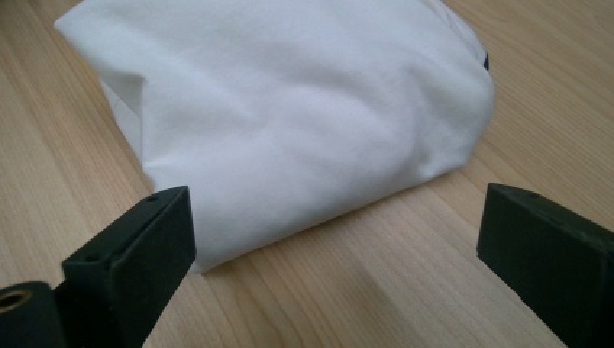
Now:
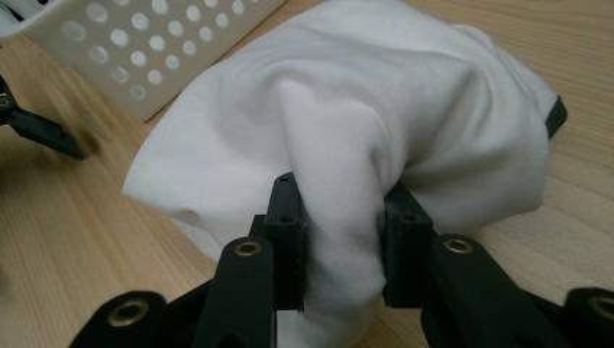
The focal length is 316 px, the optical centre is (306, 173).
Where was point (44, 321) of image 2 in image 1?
out of view
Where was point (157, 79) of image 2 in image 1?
out of view
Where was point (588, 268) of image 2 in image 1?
[460, 207]
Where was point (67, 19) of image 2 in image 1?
out of view
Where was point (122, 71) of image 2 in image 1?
out of view
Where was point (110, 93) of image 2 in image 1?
out of view
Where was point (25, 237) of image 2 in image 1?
out of view
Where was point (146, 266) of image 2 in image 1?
[75, 124]
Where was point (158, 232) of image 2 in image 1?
[95, 96]
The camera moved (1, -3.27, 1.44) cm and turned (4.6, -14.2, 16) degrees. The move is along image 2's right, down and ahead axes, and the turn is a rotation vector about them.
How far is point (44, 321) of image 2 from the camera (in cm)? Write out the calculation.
Same point in image 1: out of view, so can't triangulate
Depth ≈ 16.4 cm
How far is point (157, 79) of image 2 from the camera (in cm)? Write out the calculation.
Same point in image 1: out of view, so can't triangulate
Depth ≈ 20.6 cm
